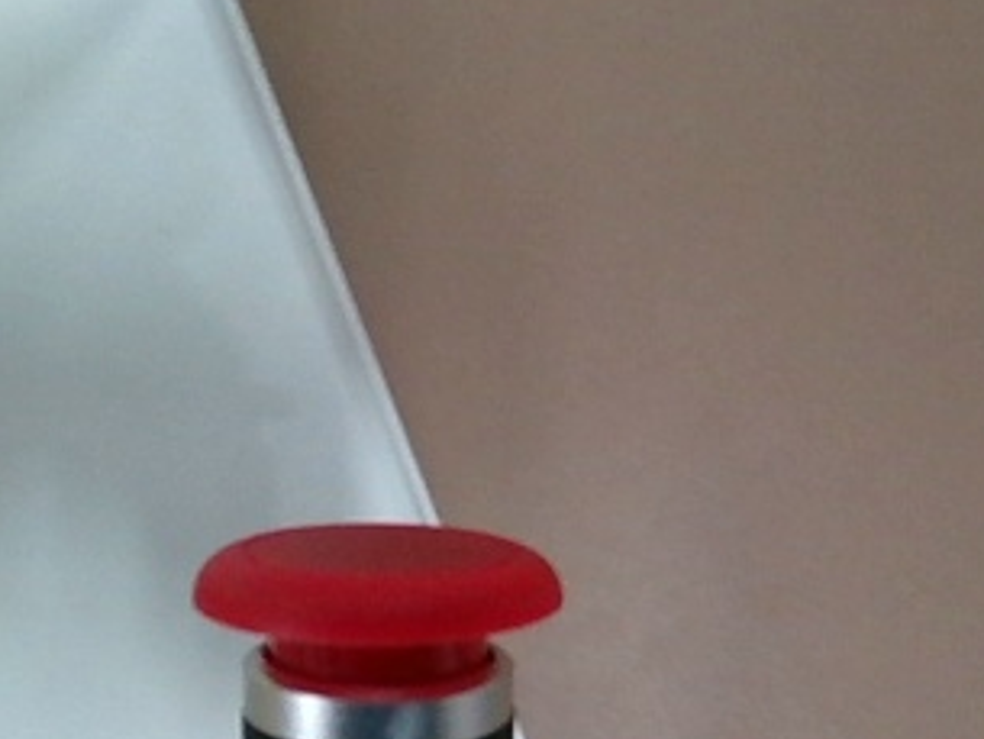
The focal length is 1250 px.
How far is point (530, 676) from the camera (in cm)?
40.1
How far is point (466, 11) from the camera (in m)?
0.38
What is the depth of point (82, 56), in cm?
24.4
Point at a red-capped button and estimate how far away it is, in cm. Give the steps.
Position in the image: (366, 608)
Opposite edges: (198, 608), (556, 608)
Size in the image = 556 − 198 = 358 px
True size ≈ 3.8 cm
Distance from the camera = focal length × true size ÷ size in the image = 1250 × 3.8 ÷ 358 = 13.3 cm
